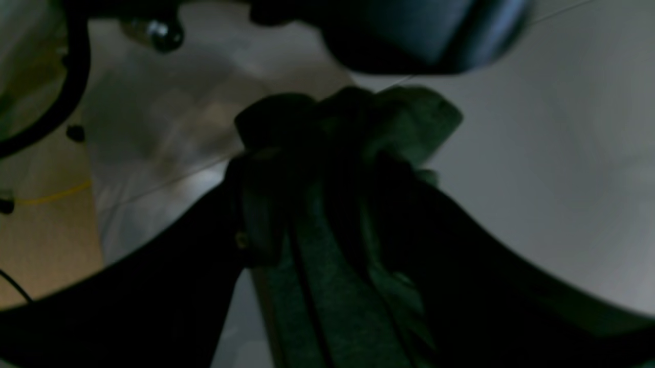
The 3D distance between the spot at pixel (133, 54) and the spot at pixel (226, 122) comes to 103 mm.
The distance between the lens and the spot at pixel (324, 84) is 201 mm.
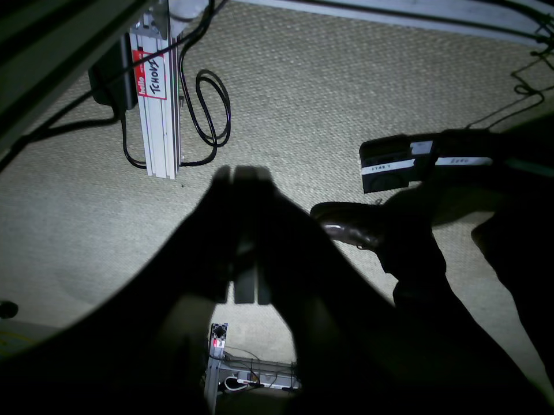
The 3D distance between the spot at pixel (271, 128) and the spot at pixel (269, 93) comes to 72 mm.
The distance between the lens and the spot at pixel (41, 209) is 814 mm.
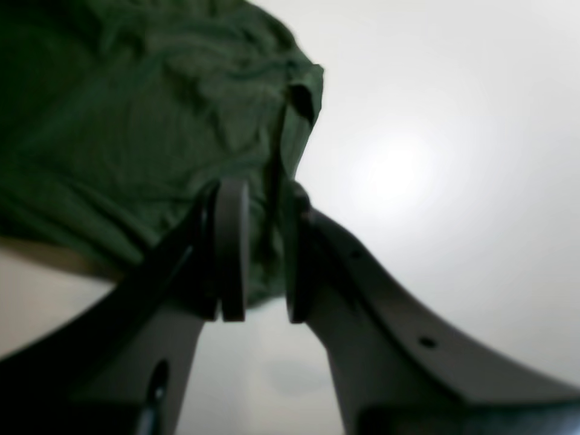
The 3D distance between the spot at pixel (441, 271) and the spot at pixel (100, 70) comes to 353 mm.
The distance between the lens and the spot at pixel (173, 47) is 283 mm.
